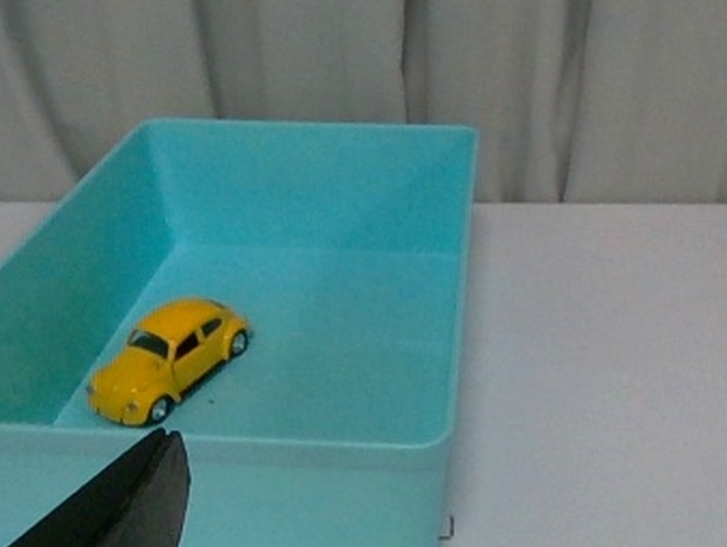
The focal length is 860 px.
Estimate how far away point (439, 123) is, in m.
0.63
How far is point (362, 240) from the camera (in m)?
0.62
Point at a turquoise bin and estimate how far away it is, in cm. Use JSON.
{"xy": [328, 231], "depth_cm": 61.9}
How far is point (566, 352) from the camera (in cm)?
54.0
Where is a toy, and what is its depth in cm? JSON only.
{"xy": [186, 339], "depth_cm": 47.5}
